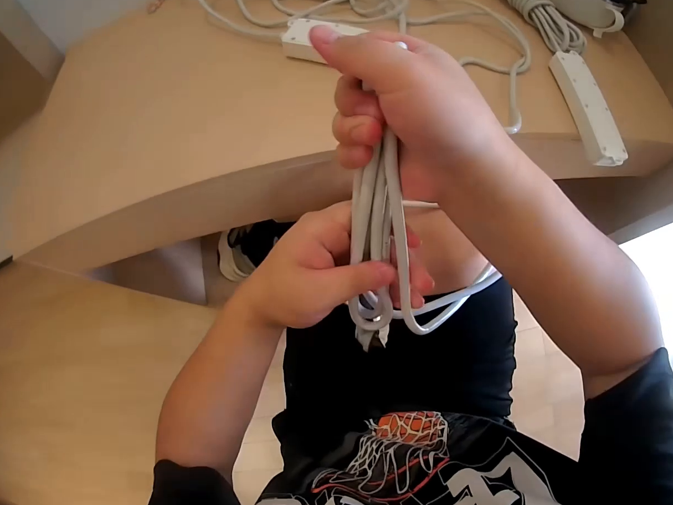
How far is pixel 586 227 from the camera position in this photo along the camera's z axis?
17.0 cm

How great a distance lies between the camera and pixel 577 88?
32.5 cm

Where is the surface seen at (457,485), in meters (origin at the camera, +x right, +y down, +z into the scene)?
(0.090, 0.178, 0.206)

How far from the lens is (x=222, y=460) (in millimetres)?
273

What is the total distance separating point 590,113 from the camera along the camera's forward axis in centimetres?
31.6

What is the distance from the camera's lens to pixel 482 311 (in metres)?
0.401

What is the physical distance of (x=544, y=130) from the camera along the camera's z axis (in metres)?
0.347

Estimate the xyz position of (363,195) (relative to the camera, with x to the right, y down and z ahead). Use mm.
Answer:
(16, -35, 207)

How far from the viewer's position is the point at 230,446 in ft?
0.926

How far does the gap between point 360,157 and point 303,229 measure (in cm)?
7.0

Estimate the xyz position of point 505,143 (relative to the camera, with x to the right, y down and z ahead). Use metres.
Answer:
(0.084, -0.058, 0.152)

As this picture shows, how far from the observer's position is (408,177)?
18.9 centimetres

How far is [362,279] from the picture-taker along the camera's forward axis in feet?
0.744
